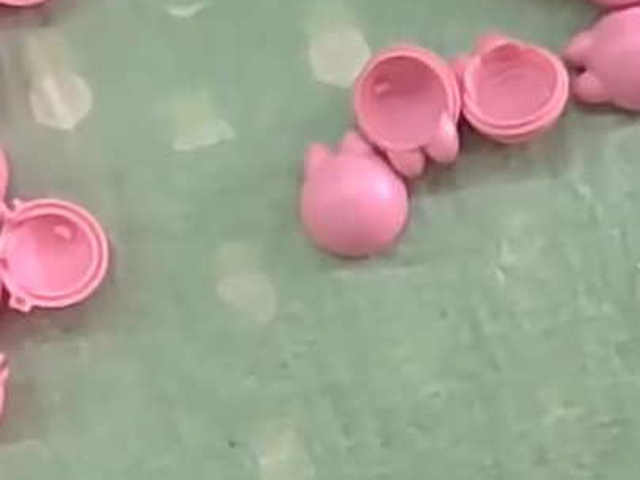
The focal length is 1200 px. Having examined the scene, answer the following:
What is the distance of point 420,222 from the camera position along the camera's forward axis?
1.120 feet

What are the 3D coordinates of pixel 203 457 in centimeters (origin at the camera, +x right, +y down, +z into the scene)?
(-3.3, 6.1, 34.0)

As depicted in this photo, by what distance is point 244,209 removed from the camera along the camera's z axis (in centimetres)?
34.7

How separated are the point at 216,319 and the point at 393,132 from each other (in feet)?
0.24

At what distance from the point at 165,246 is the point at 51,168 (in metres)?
0.04

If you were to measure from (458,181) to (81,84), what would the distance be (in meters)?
0.11

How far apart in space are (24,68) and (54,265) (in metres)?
0.06

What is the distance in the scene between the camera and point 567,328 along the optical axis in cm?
33.3

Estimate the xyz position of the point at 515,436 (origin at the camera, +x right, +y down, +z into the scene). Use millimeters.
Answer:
(55, 55, 331)

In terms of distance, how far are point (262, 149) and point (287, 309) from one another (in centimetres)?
4.6

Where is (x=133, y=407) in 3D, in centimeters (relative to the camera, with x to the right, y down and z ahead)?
(-5.2, 4.8, 34.5)

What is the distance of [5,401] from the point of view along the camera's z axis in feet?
1.14

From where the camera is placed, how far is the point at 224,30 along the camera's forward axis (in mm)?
353

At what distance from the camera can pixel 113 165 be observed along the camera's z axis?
1.157ft

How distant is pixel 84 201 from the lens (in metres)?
0.35

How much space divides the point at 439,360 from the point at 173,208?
0.287 ft

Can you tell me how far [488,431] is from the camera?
13.07 inches

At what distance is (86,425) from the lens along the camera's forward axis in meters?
0.35
